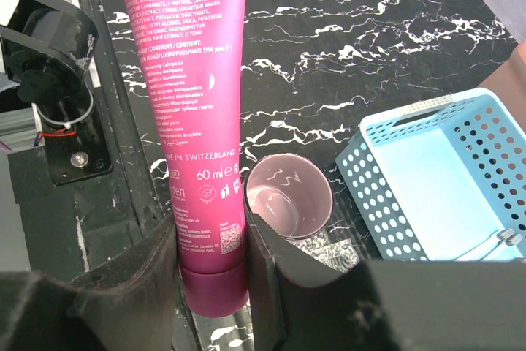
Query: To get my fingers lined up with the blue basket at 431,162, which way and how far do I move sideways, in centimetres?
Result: right 31.2 centimetres
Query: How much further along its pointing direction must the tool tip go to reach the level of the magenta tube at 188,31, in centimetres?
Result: 1.6 centimetres
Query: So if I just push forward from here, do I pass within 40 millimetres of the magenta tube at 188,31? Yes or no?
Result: no
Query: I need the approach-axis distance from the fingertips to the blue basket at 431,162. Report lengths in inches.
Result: 8.5 inches
